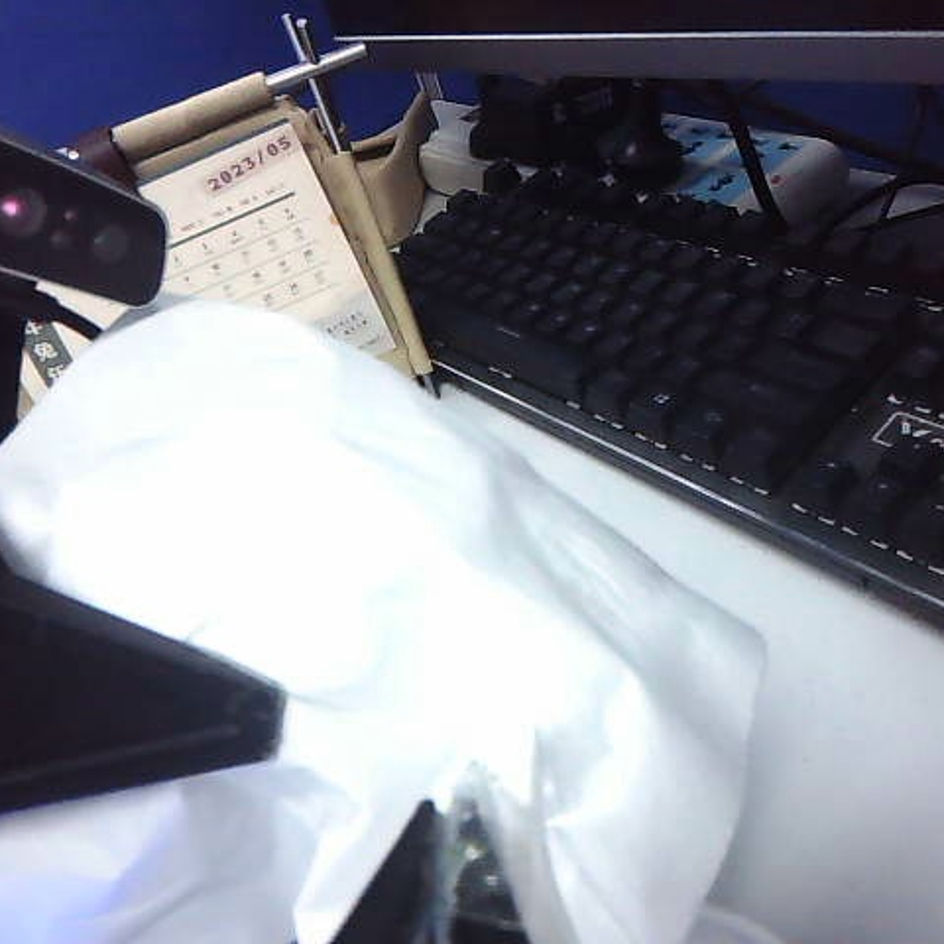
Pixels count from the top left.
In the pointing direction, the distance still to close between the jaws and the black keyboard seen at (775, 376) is 8.3in.
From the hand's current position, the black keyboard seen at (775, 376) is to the right.
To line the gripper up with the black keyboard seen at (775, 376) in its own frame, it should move 3.4in to the right and 1.9in down.
